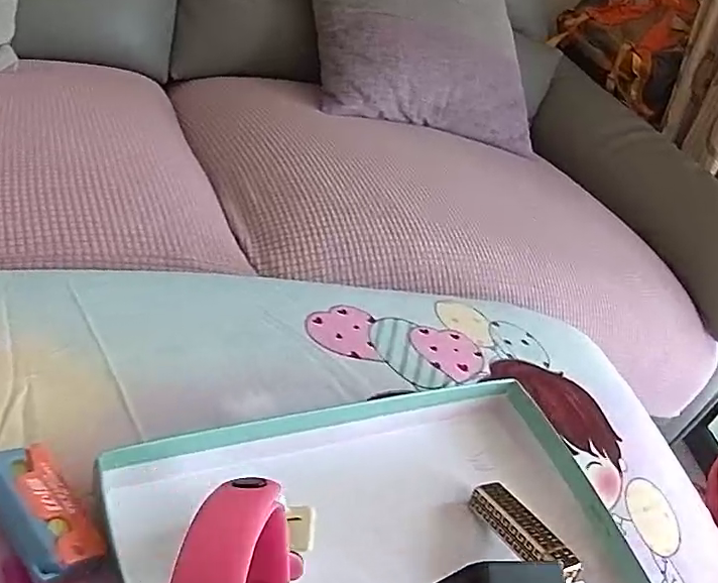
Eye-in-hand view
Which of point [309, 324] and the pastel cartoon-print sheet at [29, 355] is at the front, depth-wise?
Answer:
pastel cartoon-print sheet at [29, 355]
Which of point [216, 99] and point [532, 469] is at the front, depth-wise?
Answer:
point [532, 469]
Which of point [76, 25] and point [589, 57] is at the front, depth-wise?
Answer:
point [76, 25]
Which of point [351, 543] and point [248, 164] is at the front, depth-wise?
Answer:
point [351, 543]
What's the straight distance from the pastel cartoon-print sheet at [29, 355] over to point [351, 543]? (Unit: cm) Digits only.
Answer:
21.1
